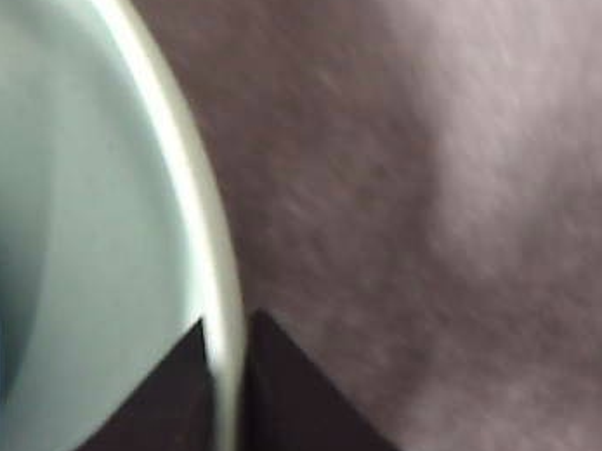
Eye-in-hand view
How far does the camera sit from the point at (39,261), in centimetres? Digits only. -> 14.1
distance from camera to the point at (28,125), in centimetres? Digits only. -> 14.0
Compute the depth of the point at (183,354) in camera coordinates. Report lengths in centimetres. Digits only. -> 10.6
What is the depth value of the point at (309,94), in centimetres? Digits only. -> 15.1
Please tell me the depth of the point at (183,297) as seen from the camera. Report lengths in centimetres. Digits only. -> 12.8
